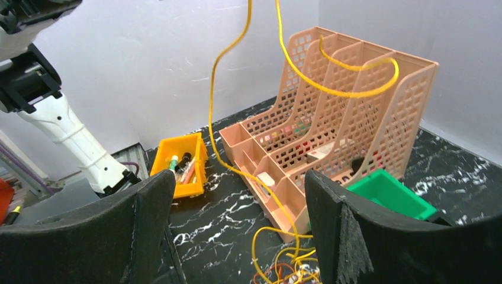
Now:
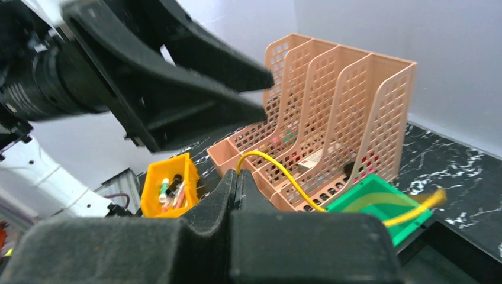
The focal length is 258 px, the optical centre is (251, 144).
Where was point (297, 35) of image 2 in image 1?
[321, 28]
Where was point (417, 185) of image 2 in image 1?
[421, 186]
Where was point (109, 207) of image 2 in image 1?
[123, 173]
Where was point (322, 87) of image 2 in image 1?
[341, 80]
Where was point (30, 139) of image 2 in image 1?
[60, 95]
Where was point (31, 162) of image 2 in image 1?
[59, 118]
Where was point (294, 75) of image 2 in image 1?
[313, 67]
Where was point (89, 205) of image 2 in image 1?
[106, 168]
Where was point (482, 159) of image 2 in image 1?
[488, 168]
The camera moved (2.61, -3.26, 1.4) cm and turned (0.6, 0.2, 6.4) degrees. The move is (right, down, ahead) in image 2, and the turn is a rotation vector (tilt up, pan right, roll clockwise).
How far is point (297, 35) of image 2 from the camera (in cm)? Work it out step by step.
In image 1: (321, 28)
Lens distortion: small
Corrected for the turn = (321, 28) rotated by (-0.6, -0.2, -6.4) degrees = (307, 24)
Shift in y = 24 - 35 = -11 px
Pixels from centre = 24 - 144 = -120 px
Depth = (focal length * move down - pixels from centre * move ahead) / shift = (258 * (-3.26) - (-120) * 1.4) / (-11) = (-841.08 - (-168)) / (-11) = -673.08 / (-11) = 61.2 cm
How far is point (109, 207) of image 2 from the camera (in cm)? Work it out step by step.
In image 1: (123, 173)
Lens distortion: small
Corrected for the turn = (123, 173) rotated by (-0.6, -0.2, -6.4) degrees = (126, 190)
Shift in x = 126 - 109 = 17 px
Pixels from centre = 126 - 251 = -125 px
Depth = (focal length * move right - pixels from centre * move ahead) / shift = (258 * 2.61 - (-125) * 1.4) / 17 = (673.38 - (-175)) / 17 = 848.38 / 17 = 49.9 cm
